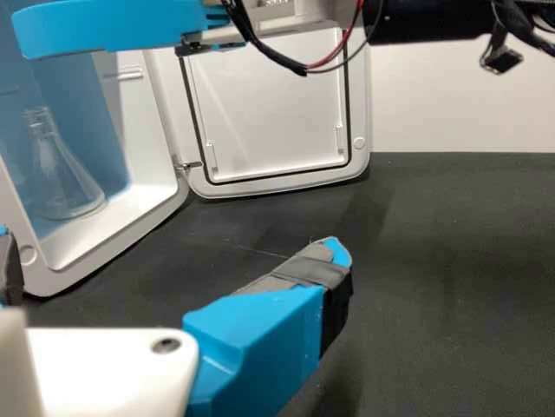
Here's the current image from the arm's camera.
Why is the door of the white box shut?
The door isn't shut; it is swung open.

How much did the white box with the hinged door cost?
The photo can't tell me that.

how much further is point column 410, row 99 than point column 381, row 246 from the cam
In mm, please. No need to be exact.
214

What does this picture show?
A robot's blue and white gripper is over a black surface, in front of an open white cabinet-like box with a clear glass flask inside.

